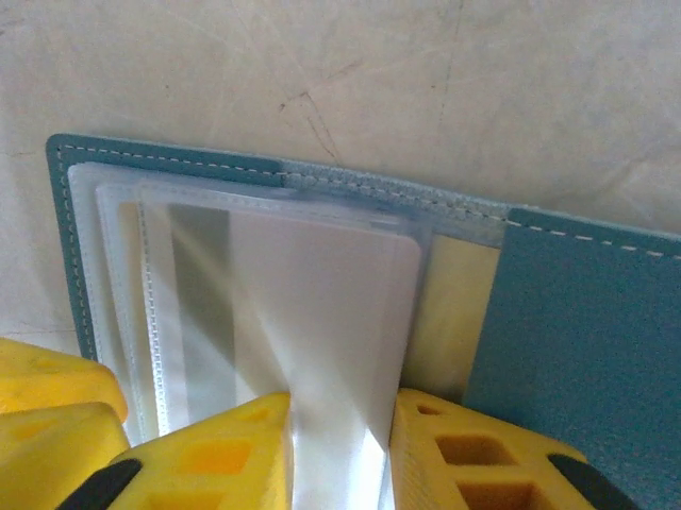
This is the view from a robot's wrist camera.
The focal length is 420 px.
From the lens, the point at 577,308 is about 0.07 m away.
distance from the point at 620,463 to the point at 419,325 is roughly 0.05 m
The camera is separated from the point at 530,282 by 0.07 m.
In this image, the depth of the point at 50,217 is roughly 0.11 m.
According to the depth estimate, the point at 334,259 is 0.08 m from the camera.
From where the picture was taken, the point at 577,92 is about 0.06 m away.
